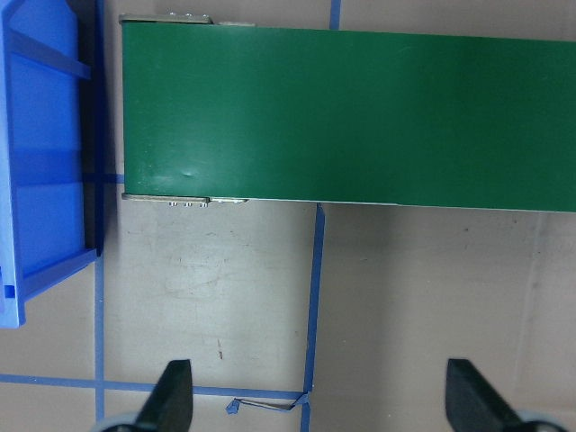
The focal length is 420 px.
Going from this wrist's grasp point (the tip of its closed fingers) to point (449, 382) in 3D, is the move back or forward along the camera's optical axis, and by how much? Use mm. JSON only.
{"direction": "back", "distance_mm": 19}

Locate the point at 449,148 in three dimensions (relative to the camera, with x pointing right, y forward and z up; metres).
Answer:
(0.144, 0.378, 0.063)

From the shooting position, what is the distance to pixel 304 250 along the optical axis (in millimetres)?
460

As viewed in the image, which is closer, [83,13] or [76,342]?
[83,13]

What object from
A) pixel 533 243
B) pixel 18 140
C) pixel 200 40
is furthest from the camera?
pixel 533 243

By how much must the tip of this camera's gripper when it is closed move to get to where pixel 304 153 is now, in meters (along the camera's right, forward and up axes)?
(0.000, 0.217, 0.116)

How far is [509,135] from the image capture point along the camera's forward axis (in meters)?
0.376

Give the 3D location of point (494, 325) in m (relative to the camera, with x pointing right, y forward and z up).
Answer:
(0.232, 0.473, -0.122)

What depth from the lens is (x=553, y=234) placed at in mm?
459

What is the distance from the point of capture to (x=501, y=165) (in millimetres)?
379

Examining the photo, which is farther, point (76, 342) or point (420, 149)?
point (76, 342)

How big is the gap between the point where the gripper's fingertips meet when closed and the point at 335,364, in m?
0.339

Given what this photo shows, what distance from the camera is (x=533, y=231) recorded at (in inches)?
18.05

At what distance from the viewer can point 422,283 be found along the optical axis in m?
0.466

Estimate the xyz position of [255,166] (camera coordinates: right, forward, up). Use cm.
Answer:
(-3.2, 37.8, 4.6)

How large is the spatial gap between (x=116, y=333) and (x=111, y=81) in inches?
10.85

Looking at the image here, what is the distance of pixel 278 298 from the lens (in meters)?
0.467

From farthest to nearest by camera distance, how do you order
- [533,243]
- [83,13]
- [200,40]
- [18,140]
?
[533,243], [83,13], [200,40], [18,140]

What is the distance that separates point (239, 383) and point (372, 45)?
1.260ft

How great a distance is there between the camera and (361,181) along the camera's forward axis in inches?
14.98

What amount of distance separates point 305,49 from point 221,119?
0.312 ft

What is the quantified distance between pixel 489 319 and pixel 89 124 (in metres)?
0.486

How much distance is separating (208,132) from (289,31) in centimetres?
11.3

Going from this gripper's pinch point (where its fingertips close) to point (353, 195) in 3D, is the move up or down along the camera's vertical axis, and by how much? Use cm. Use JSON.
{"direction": "up", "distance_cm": 7.8}

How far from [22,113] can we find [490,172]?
400mm

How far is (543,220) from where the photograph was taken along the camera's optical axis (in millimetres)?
457

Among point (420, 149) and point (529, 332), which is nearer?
point (420, 149)
